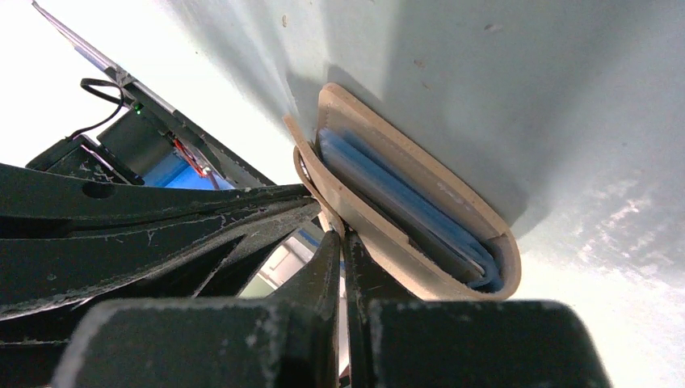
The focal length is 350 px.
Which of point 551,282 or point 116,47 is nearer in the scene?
point 551,282

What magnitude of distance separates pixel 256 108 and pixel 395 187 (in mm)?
84

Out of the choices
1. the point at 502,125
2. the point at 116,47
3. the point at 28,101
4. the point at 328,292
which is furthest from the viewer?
the point at 28,101

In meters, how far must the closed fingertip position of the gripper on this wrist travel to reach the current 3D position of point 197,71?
0.110

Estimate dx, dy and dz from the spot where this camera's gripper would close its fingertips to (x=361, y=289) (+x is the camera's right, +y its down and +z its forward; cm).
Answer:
(0.4, 0.5, -6.6)

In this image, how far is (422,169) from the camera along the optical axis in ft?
0.283

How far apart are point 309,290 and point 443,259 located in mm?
40

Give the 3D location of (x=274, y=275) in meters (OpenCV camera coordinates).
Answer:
(-0.118, 0.132, 0.578)

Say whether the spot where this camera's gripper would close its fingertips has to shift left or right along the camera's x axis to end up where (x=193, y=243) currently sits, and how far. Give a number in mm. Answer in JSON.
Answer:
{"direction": "left", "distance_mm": 50}

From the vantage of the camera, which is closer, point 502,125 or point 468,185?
point 502,125

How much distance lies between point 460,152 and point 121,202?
0.349ft

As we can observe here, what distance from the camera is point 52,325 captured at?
0.319 feet

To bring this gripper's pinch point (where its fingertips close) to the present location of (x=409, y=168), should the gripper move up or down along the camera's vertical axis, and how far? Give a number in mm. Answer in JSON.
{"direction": "up", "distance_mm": 24}

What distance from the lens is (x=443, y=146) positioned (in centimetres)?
7.9

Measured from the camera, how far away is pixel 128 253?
0.105 m

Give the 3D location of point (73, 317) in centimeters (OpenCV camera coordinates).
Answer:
(-8.1, 3.6, 10.2)

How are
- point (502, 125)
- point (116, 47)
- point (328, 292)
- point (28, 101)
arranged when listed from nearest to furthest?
1. point (502, 125)
2. point (328, 292)
3. point (116, 47)
4. point (28, 101)

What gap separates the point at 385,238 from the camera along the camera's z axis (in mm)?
108

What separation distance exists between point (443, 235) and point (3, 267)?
4.36 inches

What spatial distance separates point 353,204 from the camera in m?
0.110

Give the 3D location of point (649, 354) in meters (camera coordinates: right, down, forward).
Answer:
(0.075, 0.039, 0.085)

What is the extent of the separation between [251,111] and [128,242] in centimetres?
7.9

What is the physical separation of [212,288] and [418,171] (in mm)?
110

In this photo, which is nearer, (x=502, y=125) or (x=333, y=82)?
(x=502, y=125)

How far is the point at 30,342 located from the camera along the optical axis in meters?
0.093

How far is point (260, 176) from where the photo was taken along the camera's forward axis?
0.887ft

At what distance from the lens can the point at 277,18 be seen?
0.281 feet
